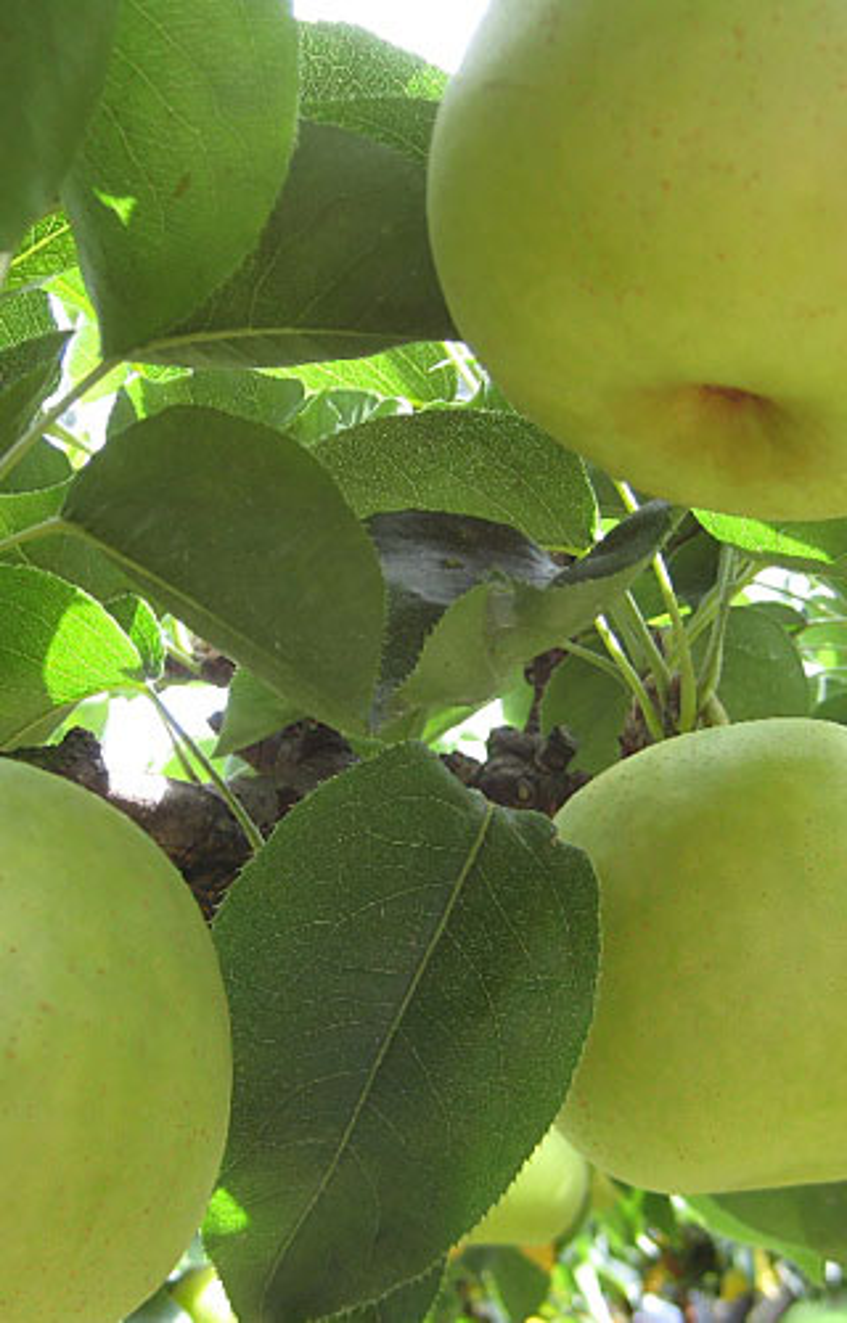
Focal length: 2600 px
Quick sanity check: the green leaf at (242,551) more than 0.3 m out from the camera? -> yes
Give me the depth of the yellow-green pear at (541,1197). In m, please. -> 0.804
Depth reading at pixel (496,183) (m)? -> 0.446
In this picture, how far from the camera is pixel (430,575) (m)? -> 0.525
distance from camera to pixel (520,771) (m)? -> 0.638
